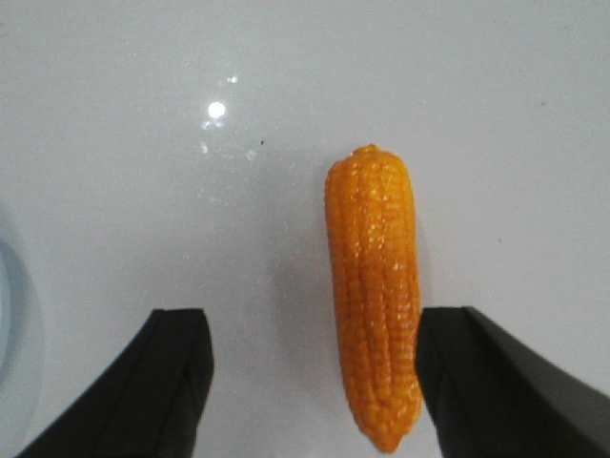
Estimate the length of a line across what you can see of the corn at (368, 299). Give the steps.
Real size ≈ 3.8 cm
Endpoints: (335, 301), (420, 296)
Size in the image = √((420 - 335)² + (301 - 296)²) = 85 px
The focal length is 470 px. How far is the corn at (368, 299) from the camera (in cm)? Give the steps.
Distance from the camera = focal length × real size / size in the image = 470 × 3.8 / 85 = 21.0 cm
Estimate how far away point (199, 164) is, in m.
0.274
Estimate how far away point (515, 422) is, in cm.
7.7
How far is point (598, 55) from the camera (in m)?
0.278
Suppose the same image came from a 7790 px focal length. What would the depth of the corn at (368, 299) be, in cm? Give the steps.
Distance from the camera = focal length × real size / size in the image = 7790 × 3.8 / 85 = 348.3 cm
